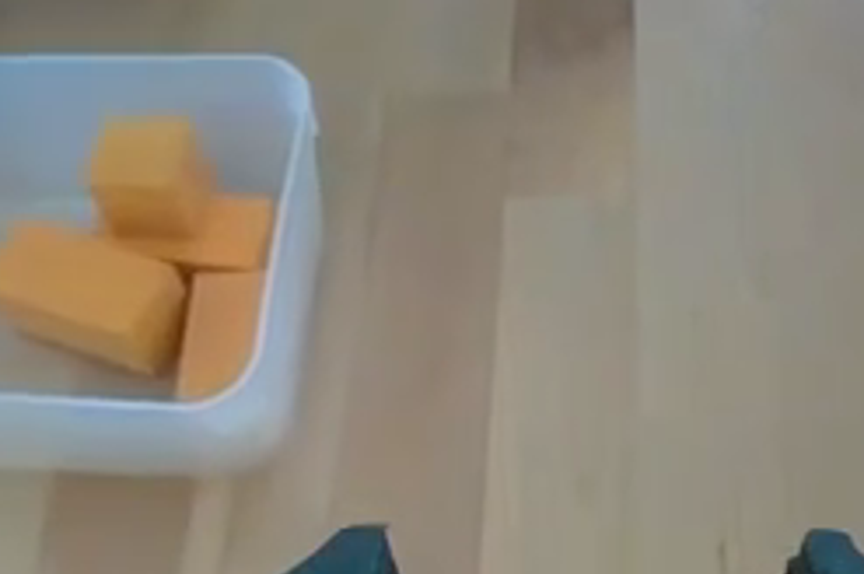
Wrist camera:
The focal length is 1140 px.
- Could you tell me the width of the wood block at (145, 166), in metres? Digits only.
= 0.040
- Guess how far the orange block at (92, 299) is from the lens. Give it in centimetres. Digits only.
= 37.9
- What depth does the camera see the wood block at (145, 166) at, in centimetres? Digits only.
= 37.9
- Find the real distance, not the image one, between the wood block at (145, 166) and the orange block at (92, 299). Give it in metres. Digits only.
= 0.048
